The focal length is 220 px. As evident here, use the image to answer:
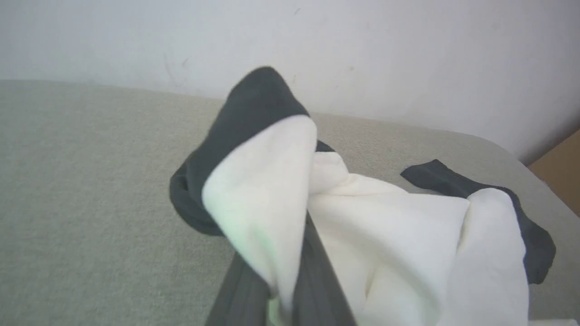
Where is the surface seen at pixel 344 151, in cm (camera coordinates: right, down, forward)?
(8.4, -0.9, 33.5)

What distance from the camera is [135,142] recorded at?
0.246 meters

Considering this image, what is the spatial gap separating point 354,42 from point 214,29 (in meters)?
0.274

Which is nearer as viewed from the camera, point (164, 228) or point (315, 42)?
point (164, 228)

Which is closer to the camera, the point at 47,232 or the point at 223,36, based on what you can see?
the point at 47,232

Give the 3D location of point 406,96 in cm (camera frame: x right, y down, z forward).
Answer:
(29.0, -15.1, 54.4)

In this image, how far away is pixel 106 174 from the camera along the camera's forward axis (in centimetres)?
21.0

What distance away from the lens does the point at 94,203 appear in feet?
0.614

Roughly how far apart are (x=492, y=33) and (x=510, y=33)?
0.151 feet

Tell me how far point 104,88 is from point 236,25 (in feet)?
0.804

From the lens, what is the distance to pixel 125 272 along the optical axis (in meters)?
0.158

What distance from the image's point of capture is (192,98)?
1.119 ft

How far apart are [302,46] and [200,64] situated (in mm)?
213

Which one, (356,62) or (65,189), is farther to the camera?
(356,62)

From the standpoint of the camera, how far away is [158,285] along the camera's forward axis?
156 millimetres

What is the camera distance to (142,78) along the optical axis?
475 mm

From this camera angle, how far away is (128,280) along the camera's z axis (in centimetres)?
15.4
